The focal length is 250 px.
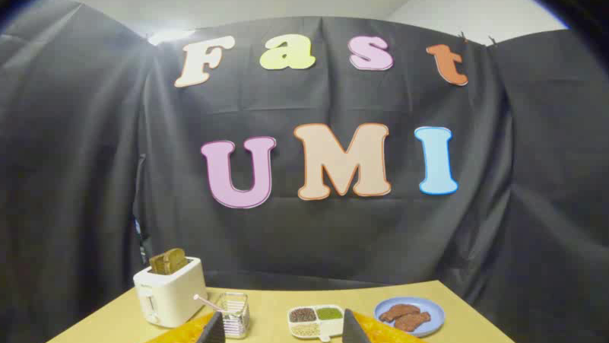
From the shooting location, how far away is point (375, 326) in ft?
0.342

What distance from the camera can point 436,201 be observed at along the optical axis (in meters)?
0.862

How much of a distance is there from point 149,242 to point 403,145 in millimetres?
1138

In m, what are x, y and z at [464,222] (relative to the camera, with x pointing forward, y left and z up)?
(0.843, -0.656, -0.199)

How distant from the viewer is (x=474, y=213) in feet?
2.780

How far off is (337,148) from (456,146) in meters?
0.504

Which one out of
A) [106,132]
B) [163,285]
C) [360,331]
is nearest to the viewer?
[360,331]

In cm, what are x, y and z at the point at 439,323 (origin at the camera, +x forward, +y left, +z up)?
(41.8, -33.5, -38.8)

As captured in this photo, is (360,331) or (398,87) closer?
(360,331)

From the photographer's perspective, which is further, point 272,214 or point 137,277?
point 272,214

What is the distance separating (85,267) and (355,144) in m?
1.205

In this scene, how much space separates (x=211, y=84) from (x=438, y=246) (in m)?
1.190

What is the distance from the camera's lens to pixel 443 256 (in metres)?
0.825

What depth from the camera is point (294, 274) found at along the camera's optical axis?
2.793ft

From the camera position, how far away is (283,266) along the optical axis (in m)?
0.858

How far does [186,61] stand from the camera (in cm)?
100.1

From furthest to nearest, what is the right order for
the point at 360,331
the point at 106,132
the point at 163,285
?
the point at 106,132 → the point at 163,285 → the point at 360,331

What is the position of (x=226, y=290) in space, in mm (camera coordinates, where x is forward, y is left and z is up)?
(695, 258, -439)

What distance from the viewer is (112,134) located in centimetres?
86.9

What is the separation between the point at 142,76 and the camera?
39.83 inches

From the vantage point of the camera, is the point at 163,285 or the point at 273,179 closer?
the point at 163,285

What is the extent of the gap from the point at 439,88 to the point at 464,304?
3.112 feet

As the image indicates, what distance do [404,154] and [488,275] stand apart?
72.6 centimetres
